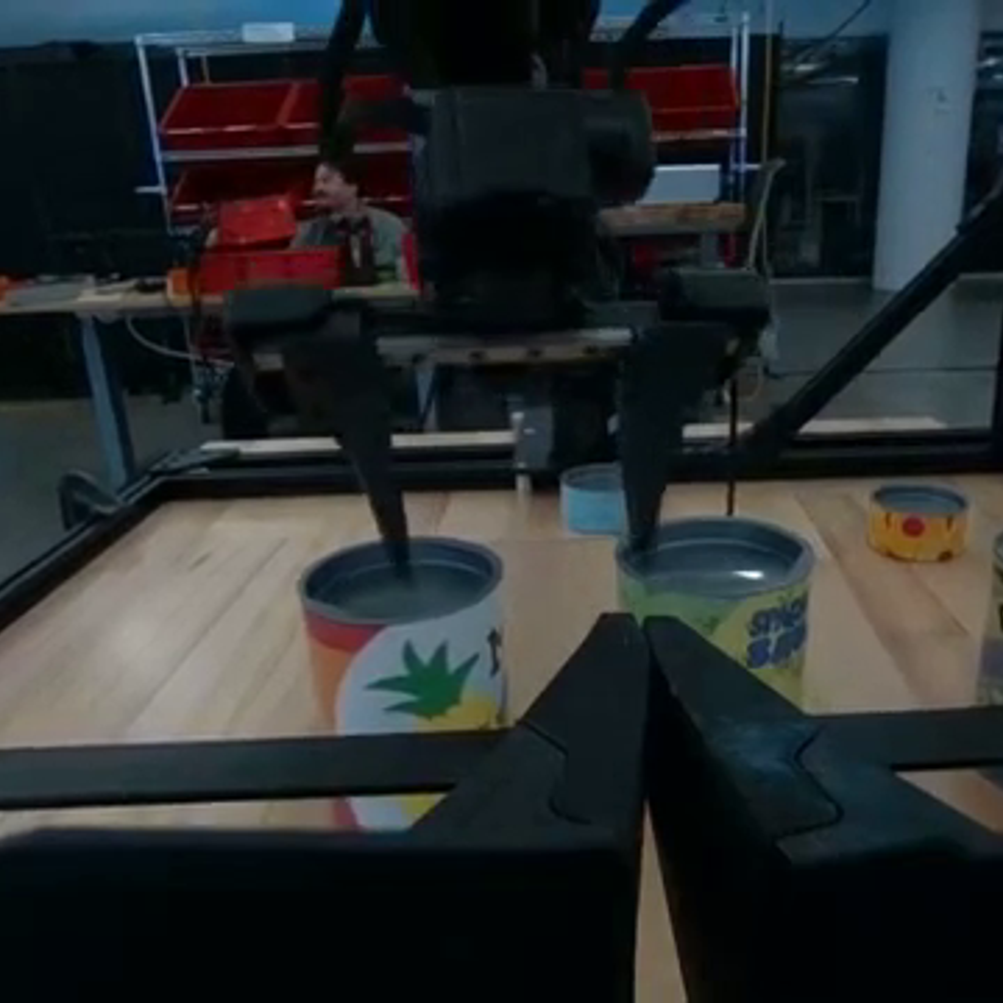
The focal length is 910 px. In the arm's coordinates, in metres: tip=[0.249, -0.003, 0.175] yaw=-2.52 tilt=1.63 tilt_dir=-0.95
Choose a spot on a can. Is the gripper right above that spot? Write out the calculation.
Can: pixel (405, 631)
Going straight down, the gripper lands: below the image
Error right in the image ≈ -0.065 m
Error up in the image ≈ 0.152 m
Image right, in the arm's axes = (cos(yaw), sin(yaw)) = (cos(-2.52), sin(-2.52)) = (-0.813, -0.582)
Image up, in the arm's axes = (-sin(yaw), cos(yaw)) = (0.582, -0.813)
Move = error right × image right + error up × image up = -0.065 × (-0.813, -0.582) + 0.152 × (0.582, -0.813) = (0.141, -0.086) m
Goal = tip + move = (0.249, -0.003) + (0.141, -0.086) = (0.390, -0.089) m
Length of the move = √(0.141² + (-0.086)²) = 0.165 m
Lined up (within 0.02 m)? 0.165 ≥ 0.02, so no
